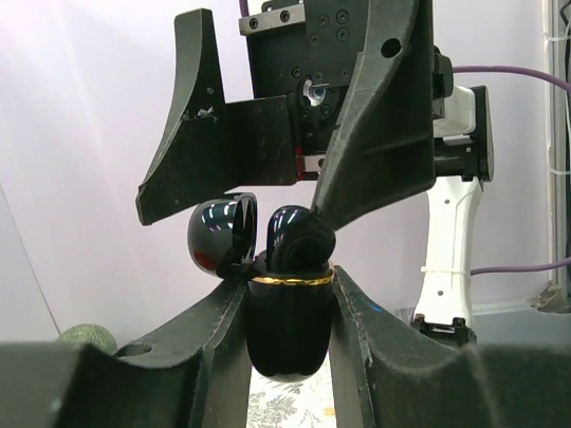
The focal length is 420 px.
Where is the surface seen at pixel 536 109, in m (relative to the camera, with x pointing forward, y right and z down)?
(0.664, 0.410, -0.171)

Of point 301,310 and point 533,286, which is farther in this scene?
point 533,286

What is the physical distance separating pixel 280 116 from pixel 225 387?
0.174 meters

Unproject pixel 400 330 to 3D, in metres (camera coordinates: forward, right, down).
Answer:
(0.086, 0.024, 0.024)

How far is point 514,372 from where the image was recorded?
0.033 m

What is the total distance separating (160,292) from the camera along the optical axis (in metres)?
0.865

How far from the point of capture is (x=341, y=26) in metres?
0.200

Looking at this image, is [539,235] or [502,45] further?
[539,235]

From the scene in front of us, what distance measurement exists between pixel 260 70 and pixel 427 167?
0.113m

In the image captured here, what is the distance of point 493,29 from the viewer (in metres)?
0.642

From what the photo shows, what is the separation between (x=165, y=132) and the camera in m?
0.207

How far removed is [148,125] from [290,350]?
0.743 metres

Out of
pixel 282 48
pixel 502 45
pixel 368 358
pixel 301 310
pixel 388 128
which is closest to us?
pixel 368 358

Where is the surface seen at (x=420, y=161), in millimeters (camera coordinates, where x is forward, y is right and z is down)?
(186, 61, -24)

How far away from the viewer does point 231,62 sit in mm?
708

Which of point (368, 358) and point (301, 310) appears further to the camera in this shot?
point (301, 310)

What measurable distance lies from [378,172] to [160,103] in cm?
66.2

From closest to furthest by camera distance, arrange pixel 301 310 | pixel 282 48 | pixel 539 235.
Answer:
pixel 301 310 → pixel 282 48 → pixel 539 235

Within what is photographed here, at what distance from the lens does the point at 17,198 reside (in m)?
0.857

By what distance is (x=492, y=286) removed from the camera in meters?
0.762

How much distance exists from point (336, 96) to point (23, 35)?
77.6 centimetres

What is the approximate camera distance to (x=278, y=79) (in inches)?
9.31

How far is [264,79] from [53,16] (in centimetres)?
69.2
